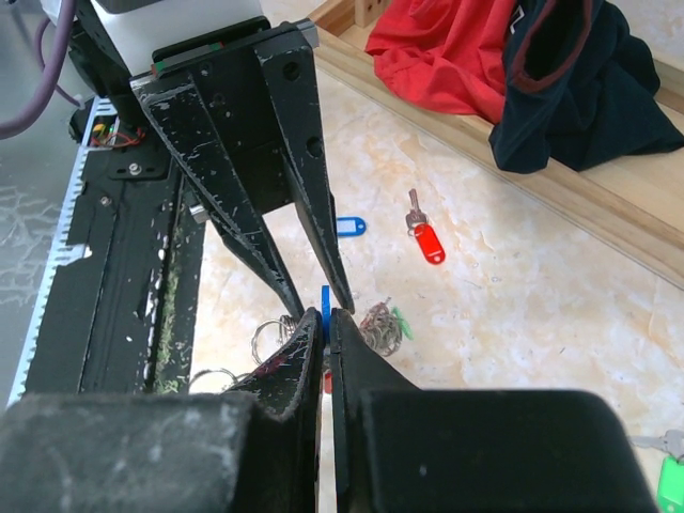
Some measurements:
Point (x=72, y=332) has a depth from the camera of 415 mm.
Point (x=467, y=41) appears at a camera distance of 451 mm.
Point (x=72, y=332) and point (x=214, y=27) are 369 mm apart.
Of point (x=214, y=27) and point (x=572, y=207), the one with the larger depth is point (x=572, y=207).
